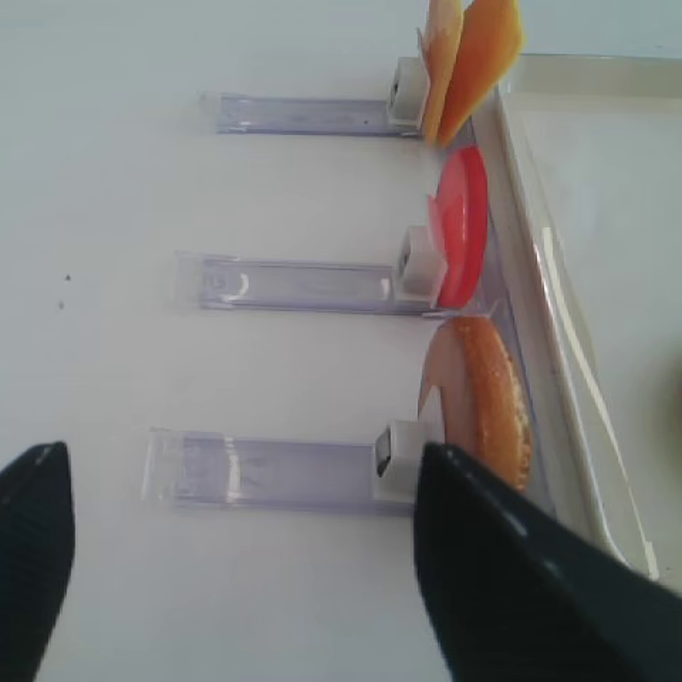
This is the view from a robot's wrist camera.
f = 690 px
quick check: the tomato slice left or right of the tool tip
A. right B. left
A.
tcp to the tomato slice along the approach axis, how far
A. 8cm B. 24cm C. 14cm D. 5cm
B.
